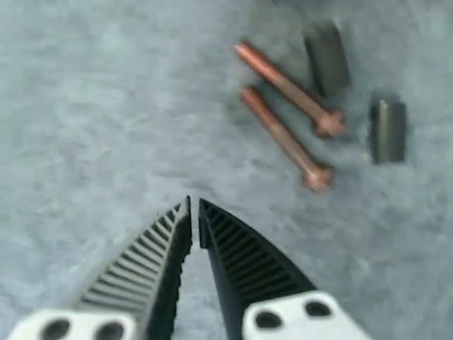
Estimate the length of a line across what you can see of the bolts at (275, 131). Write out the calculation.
Actual size ~ 7.4 cm
Opposite edges: (240, 93), (327, 186)
Apparent size = sqrt((327 - 240)**2 + (186 - 93)**2) = 127 px
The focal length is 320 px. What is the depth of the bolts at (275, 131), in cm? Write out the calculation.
Distance = focal length * actual size / apparent size = 320 * 7.4 / 127 = 18.6 cm
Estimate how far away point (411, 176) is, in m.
0.187
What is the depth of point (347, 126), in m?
0.189
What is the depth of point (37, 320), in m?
0.071
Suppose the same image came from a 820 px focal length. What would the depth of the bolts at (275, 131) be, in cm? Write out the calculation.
Distance = focal length * actual size / apparent size = 820 * 7.4 / 127 = 47.8 cm
